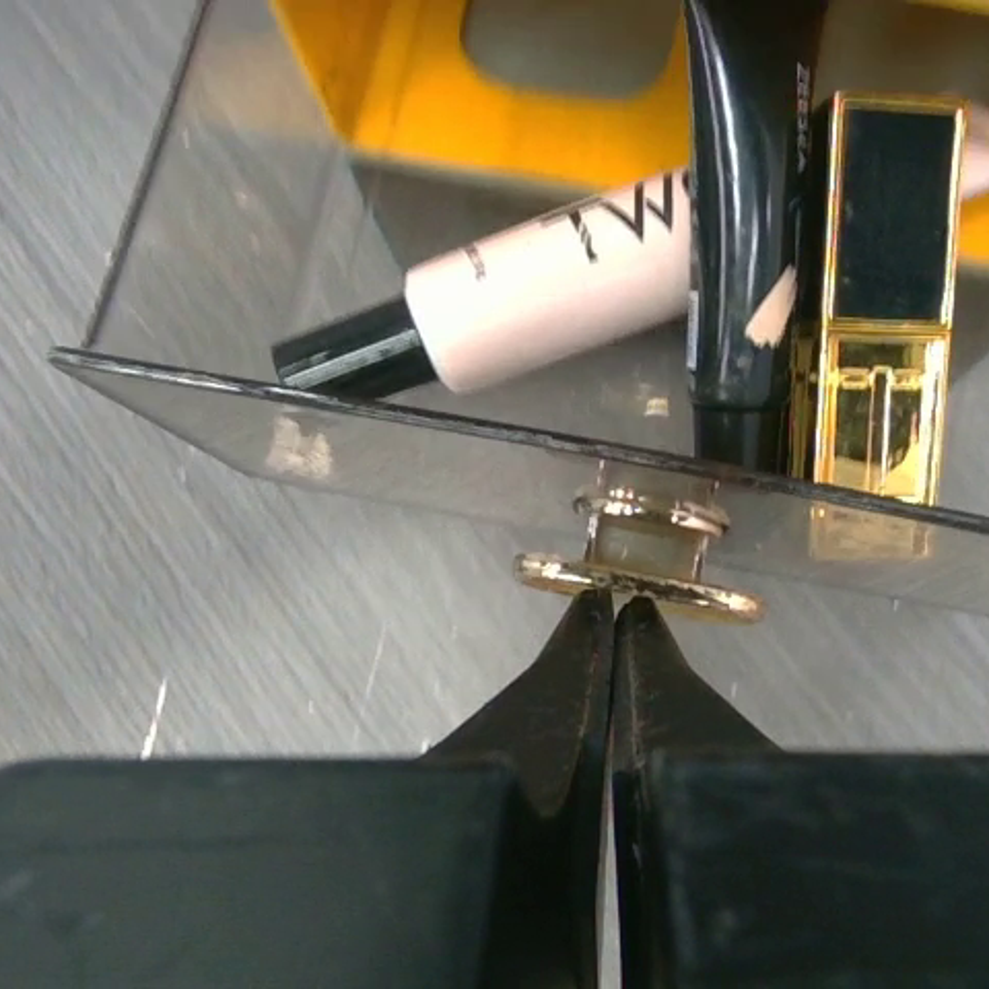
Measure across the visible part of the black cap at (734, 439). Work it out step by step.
Actual span ≈ 1.4 cm
Endpoints: (694, 438), (783, 441)
Apparent span = √((783 - 694)² + (441 - 438)²) = 89 px
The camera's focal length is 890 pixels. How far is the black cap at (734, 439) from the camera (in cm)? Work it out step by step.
Depth = focal length · actual span / apparent span = 890 · 1.4 / 89 = 14.0 cm
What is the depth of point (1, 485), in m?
0.252
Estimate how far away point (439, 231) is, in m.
0.211
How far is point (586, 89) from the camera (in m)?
0.191
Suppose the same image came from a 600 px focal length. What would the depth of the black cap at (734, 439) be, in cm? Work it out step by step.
Depth = focal length · actual span / apparent span = 600 · 1.4 / 89 = 9.4 cm
